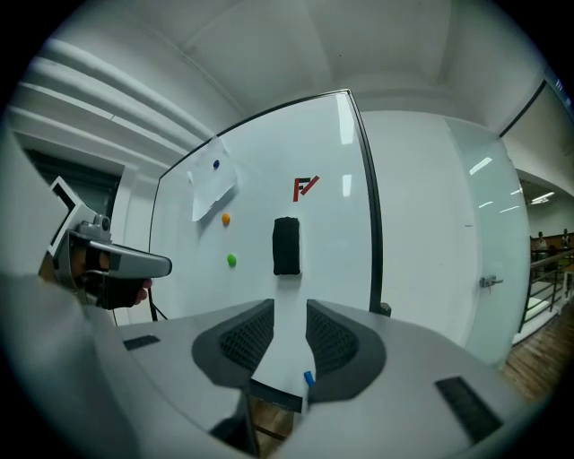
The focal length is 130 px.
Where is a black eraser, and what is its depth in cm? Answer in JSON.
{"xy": [285, 231], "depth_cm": 26.2}
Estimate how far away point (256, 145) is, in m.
0.366
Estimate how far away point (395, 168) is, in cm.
83.4
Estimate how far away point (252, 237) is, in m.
0.330
